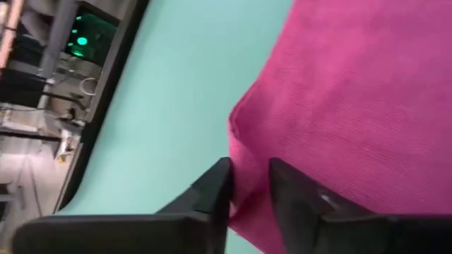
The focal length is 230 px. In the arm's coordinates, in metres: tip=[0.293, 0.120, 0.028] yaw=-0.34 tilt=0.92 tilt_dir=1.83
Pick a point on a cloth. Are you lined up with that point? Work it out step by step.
Cloth: at (342, 110)
Going straight down, the gripper lands at: (249, 169)
Error right in the image ≈ 0.041 m
Error up in the image ≈ 0.031 m
Image right, in the arm's axes = (cos(yaw), sin(yaw)) = (cos(-0.34), sin(-0.34)) = (0.943, -0.333)
Image up, in the arm's axes = (-sin(yaw), cos(yaw)) = (0.333, 0.943)
Move = error right · image right + error up · image up = 0.041 · (0.943, -0.333) + 0.031 · (0.333, 0.943) = (0.049, 0.016) m
Goal = tip + move = (0.293, 0.120) + (0.049, 0.016) = (0.342, 0.136) m
Length of the move = √(0.049² + 0.016²) = 0.052 m
Lined up (within 0.02 m)? 0.052 ≥ 0.02, so no
